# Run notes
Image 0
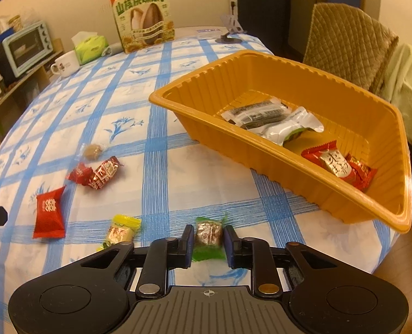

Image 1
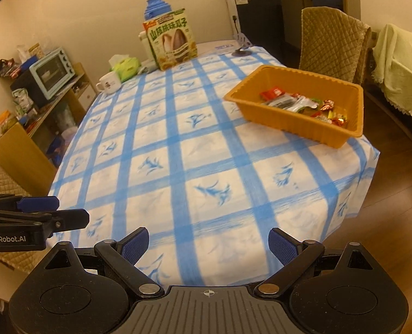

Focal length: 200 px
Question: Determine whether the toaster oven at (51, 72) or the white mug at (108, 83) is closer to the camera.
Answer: The white mug.

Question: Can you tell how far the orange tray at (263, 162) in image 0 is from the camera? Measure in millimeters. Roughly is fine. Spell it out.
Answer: One hundred eighty-two millimetres.

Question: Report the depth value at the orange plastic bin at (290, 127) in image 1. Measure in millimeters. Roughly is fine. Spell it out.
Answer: Three hundred sixty-seven millimetres.

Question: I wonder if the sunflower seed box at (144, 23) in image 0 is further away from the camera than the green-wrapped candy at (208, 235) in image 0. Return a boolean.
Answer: True

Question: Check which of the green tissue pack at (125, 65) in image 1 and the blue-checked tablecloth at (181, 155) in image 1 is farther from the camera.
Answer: The green tissue pack.

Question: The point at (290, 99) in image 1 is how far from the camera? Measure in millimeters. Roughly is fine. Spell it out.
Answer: Four hundred twenty-nine millimetres.

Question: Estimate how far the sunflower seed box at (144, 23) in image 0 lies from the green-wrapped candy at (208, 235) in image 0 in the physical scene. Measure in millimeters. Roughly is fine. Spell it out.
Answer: Seven hundred six millimetres.

